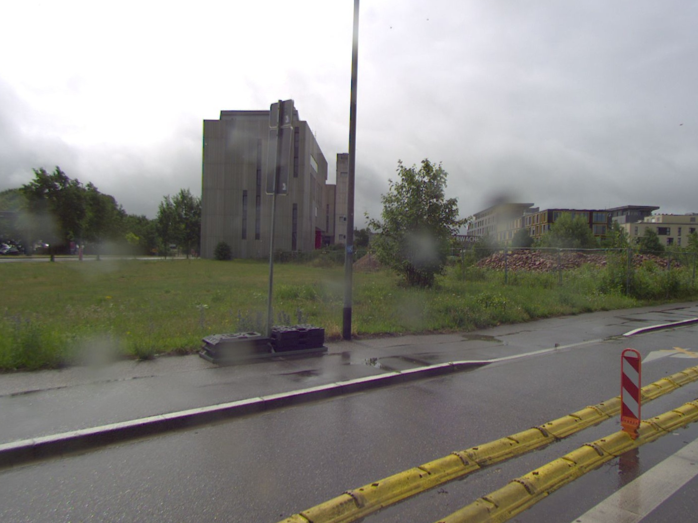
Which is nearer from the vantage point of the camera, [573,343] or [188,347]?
[188,347]

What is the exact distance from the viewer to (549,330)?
10832 mm

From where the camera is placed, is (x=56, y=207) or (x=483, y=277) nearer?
(x=483, y=277)

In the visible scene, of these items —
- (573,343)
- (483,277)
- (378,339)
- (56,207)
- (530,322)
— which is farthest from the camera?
(56,207)

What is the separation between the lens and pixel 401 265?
68.7 ft

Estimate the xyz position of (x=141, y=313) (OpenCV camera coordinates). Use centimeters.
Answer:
(-444, 107, 1066)

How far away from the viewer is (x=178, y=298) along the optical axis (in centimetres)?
1507

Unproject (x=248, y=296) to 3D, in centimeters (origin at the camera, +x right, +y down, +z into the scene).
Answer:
(-326, 108, 1623)

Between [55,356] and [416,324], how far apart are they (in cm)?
642

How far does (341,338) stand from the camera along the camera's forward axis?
8.50 metres

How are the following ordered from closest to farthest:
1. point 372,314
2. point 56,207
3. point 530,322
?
point 372,314
point 530,322
point 56,207

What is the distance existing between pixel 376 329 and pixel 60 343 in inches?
201

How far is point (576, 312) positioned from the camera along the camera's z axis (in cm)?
1401

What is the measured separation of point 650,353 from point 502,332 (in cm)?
275

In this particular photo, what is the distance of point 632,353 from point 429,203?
1337 centimetres

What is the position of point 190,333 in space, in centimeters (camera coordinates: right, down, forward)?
(-261, 115, 821)

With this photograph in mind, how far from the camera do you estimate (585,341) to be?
9.66 meters

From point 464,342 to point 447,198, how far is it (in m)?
11.8

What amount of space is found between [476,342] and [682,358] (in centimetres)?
326

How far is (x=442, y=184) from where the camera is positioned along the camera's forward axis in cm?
1988

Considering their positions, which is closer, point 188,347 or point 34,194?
point 188,347

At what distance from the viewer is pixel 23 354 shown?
601 cm

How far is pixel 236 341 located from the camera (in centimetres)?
671
